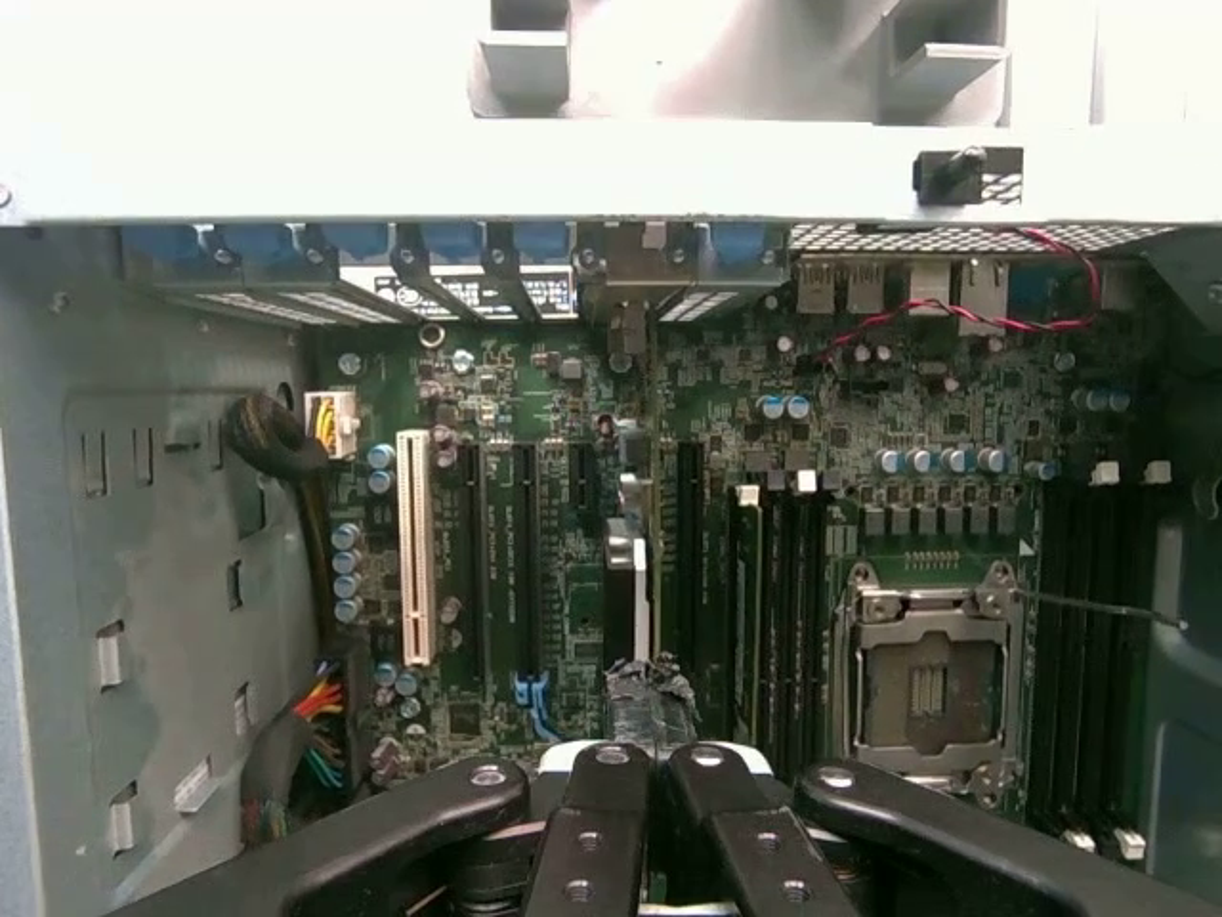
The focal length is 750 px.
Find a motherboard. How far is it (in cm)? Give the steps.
Location: (783, 495)
Endpoints: (330, 508), (1044, 543)
Span in the image = √((1044 - 330)² + (543 - 508)²) = 715 px
Real span ≈ 27.5 cm
Depth = focal length · real span / span in the image = 750 · 27.5 / 715 = 28.8 cm
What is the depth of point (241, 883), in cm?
7.7
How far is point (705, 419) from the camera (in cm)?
28.4
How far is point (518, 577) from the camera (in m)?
0.29
